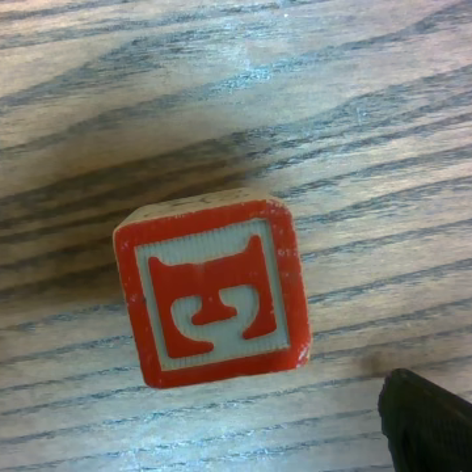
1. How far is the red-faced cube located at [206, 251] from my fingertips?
About 41 millimeters
